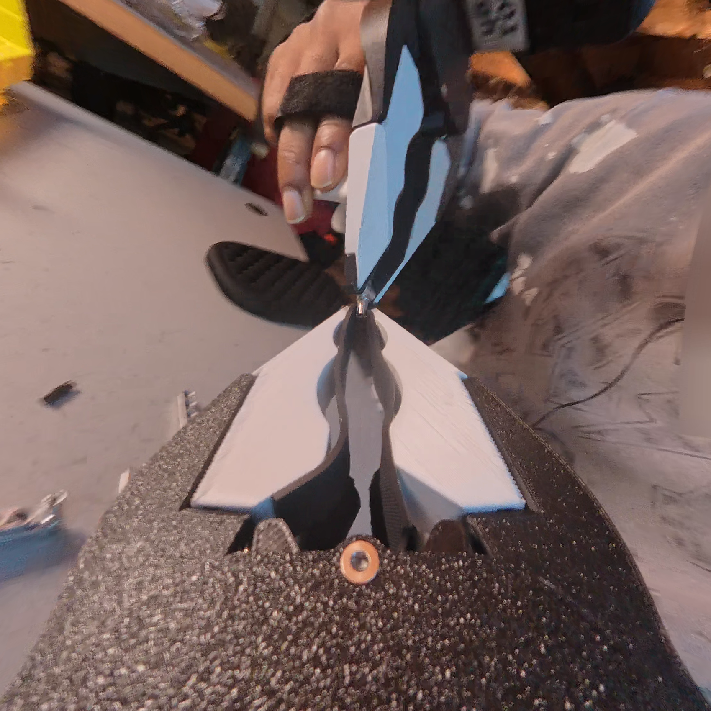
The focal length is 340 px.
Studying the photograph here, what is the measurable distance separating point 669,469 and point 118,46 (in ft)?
2.451

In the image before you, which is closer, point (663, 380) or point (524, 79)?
point (663, 380)

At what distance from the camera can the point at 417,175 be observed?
16.7cm

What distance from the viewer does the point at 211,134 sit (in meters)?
0.769

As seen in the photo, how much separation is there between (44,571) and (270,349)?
0.655 ft

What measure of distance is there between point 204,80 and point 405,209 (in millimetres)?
528

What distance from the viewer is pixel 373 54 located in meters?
0.128

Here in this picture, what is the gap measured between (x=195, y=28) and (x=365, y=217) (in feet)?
1.945

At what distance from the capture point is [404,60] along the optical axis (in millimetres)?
137

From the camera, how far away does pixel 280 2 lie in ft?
15.047

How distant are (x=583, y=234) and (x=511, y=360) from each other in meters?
0.119

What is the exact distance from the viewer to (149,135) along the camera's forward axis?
226.5cm

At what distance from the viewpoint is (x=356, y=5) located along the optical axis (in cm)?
16.2

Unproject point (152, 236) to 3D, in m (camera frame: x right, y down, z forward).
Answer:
(-0.200, -0.118, 0.340)

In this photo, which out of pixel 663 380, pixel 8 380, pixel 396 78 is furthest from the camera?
pixel 663 380

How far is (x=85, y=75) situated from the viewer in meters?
0.923

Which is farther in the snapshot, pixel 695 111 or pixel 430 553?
pixel 695 111

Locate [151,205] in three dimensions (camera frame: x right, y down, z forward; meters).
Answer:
(-0.229, -0.170, 0.386)

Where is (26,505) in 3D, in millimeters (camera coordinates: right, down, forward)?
(-136, 62, 146)

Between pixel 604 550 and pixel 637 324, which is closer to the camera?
pixel 604 550

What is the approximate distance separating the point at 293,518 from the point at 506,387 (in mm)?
270

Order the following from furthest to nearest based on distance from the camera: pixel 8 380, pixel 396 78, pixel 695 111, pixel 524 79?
pixel 524 79, pixel 695 111, pixel 8 380, pixel 396 78

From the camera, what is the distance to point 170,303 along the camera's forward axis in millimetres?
284
